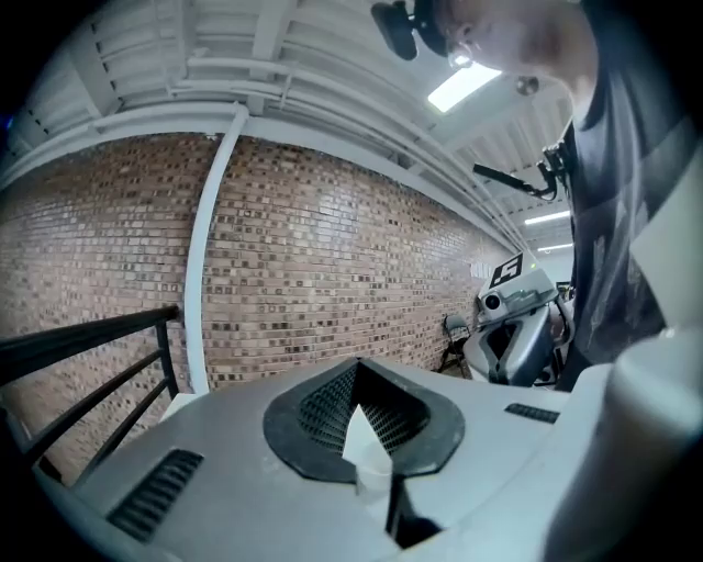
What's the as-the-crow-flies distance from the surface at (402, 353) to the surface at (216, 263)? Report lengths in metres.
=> 1.76 m
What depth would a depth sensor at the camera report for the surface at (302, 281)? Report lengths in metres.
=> 1.16 m
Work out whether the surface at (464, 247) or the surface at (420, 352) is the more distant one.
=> the surface at (464, 247)
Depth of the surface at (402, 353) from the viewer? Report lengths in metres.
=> 1.58 m
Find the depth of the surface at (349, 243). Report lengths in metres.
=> 1.35 m
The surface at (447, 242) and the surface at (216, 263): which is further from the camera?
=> the surface at (447, 242)
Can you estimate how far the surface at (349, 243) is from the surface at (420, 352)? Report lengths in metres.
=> 1.41 m
